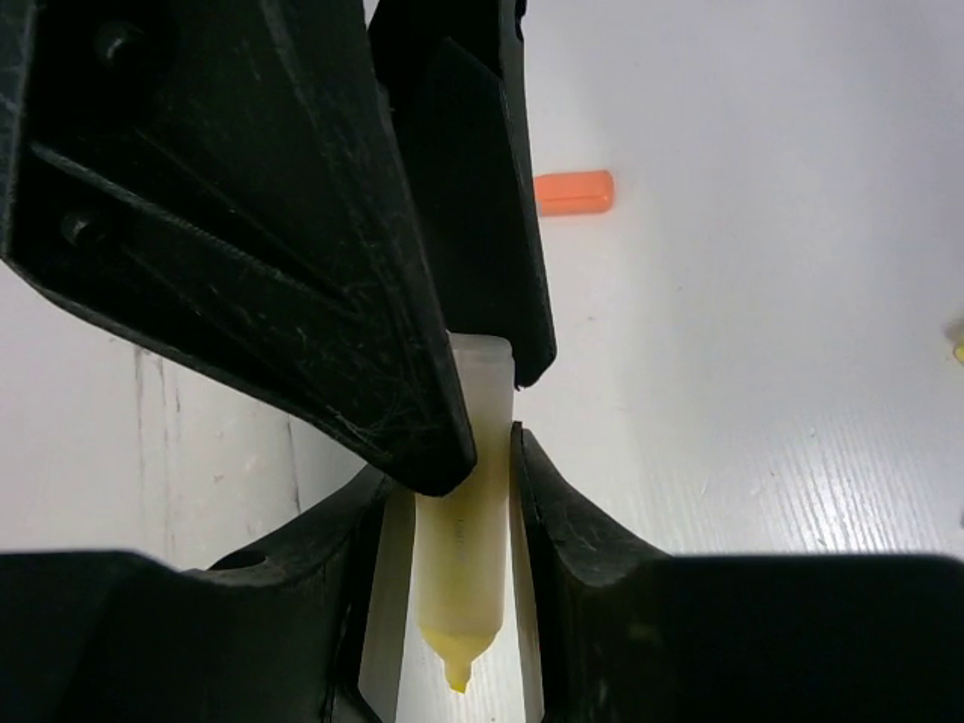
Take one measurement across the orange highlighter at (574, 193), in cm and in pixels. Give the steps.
True size ≈ 2.2 cm
Endpoints: (573, 172), (576, 214)
Size in the image = √((576 − 573)² + (214 − 172)²) = 42 px
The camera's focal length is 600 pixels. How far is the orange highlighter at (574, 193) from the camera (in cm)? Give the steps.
Distance from the camera = focal length × true size ÷ size in the image = 600 × 2.2 ÷ 42 = 31.4 cm
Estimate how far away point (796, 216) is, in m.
0.306
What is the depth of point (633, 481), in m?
0.305
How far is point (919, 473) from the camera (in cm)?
27.4
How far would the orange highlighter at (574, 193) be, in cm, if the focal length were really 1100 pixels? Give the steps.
Distance from the camera = focal length × true size ÷ size in the image = 1100 × 2.2 ÷ 42 = 57.6 cm
